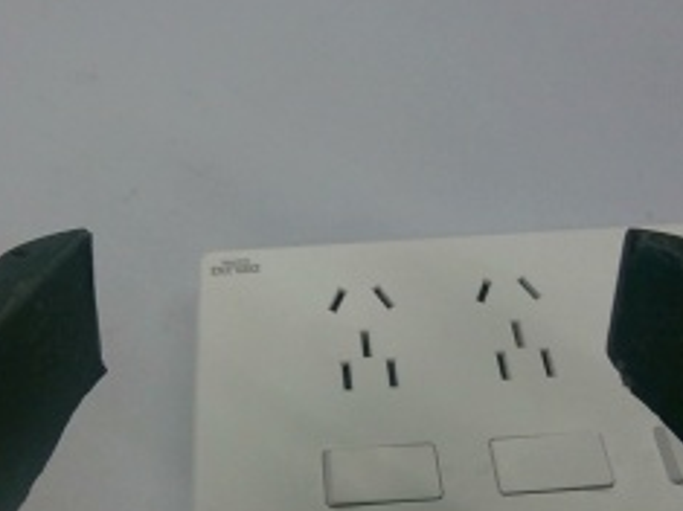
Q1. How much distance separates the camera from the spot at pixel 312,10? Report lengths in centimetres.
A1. Estimated at 29.1 centimetres.

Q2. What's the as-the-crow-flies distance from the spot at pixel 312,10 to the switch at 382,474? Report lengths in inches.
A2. They're about 8.4 inches apart.

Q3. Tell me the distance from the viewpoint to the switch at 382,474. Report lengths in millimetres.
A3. Maybe 166 millimetres.

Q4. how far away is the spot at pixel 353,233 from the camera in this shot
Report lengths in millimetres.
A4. Roughly 231 millimetres from the viewpoint.

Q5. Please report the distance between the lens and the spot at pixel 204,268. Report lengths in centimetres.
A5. I'd estimate 19.4 centimetres.

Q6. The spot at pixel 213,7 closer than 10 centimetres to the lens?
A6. no

